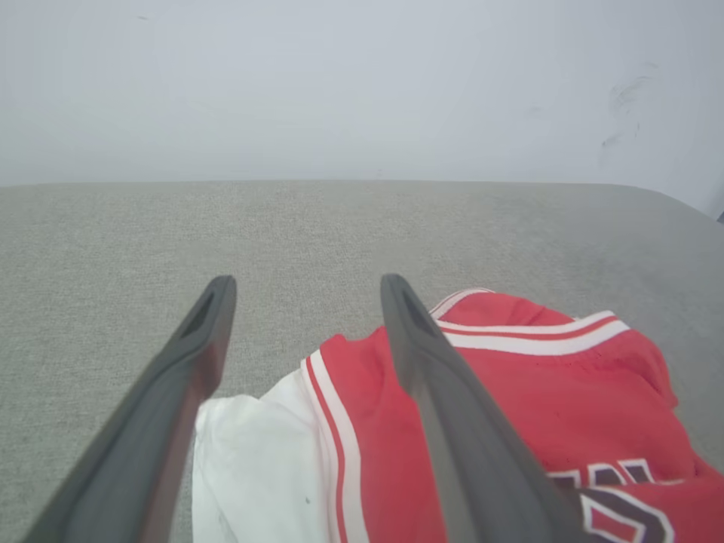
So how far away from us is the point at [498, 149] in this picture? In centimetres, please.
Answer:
70.6 cm
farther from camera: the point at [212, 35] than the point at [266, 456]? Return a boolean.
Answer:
true
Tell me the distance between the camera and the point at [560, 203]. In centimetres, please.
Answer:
50.8 cm
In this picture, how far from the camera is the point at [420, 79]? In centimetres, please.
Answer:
58.6 cm
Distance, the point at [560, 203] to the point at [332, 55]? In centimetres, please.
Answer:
38.0 cm
